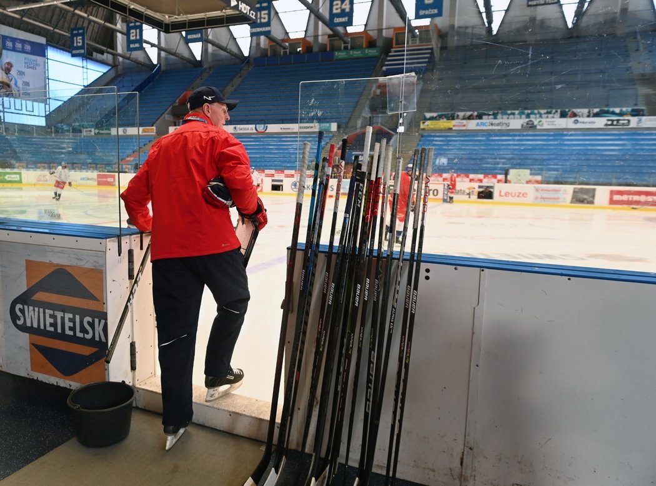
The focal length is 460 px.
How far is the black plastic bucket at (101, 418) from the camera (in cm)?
166.9
